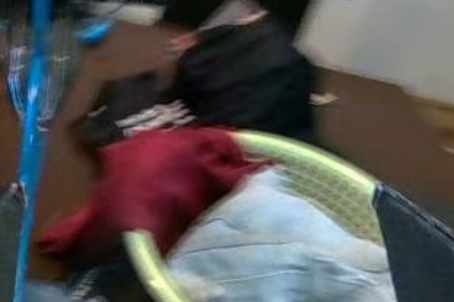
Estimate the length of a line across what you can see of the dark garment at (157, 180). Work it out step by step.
Physical size ≈ 18.5 cm
Edge pixels: (70, 259), (216, 128)
Size in the image = √((216 - 70)² + (259 - 128)²) = 196 px
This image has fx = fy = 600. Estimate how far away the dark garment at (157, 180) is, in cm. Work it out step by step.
Distance from the camera = focal length × physical size / size in the image = 600 × 18.5 / 196 = 56.6 cm
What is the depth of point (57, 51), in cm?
29.1
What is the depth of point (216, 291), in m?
0.450
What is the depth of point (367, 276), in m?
0.467
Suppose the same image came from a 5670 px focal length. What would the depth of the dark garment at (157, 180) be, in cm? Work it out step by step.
Distance from the camera = focal length × physical size / size in the image = 5670 × 18.5 / 196 = 535.2 cm
